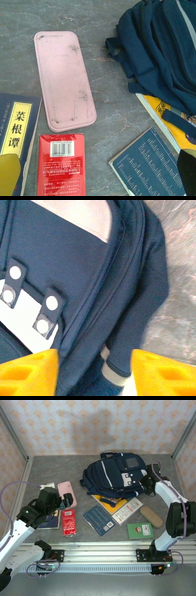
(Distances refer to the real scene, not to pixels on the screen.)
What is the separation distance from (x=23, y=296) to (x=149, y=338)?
0.489 feet

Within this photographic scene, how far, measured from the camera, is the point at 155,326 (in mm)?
172

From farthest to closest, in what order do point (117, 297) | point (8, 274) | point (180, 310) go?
point (8, 274)
point (180, 310)
point (117, 297)

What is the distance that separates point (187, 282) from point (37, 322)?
0.160 metres

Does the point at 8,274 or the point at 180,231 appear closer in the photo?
the point at 180,231

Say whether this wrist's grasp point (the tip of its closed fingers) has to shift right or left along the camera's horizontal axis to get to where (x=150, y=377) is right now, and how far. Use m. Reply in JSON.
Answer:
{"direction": "right", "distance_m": 0.023}

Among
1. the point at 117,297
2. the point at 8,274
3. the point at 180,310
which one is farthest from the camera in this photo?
the point at 8,274

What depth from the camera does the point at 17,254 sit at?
0.177 m

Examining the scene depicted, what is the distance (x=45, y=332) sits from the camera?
173 mm

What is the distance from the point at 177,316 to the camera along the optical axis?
16.2 centimetres

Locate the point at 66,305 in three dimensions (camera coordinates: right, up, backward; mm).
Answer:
(-33, -8, -163)

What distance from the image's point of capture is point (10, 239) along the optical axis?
0.178 metres

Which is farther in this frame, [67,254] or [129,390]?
[129,390]

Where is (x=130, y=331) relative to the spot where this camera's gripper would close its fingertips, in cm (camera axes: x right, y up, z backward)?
(3.0, 0.6, -4.4)

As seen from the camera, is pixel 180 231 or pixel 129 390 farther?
pixel 129 390

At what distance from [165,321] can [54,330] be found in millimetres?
118

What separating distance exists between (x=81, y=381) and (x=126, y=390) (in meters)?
0.058

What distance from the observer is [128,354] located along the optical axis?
138 mm

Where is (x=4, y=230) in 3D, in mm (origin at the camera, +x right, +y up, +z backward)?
(-106, 77, -178)

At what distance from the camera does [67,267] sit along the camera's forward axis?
15.5 cm

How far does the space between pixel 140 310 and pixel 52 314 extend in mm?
89

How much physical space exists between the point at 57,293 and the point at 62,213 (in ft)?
0.253

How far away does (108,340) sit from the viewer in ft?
0.486

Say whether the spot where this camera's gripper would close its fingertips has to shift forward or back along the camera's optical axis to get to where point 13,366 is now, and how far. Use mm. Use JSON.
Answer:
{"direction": "back", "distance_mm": 24}

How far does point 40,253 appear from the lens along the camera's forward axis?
0.167 metres

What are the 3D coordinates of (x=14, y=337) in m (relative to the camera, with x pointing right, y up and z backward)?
(-0.102, -0.049, -0.193)

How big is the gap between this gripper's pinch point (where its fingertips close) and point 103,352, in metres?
0.060
